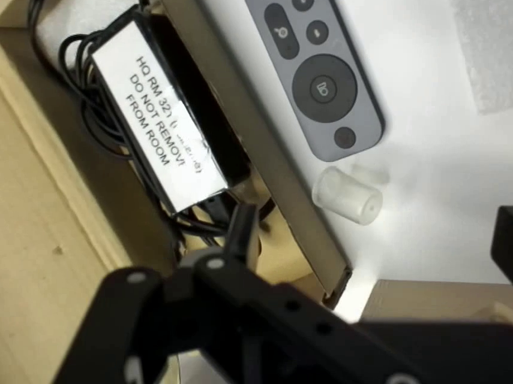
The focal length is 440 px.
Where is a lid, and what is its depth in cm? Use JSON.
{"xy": [347, 194], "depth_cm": 27.1}
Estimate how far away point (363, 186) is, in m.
0.266
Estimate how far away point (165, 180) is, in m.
0.254
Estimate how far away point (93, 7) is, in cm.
28.6
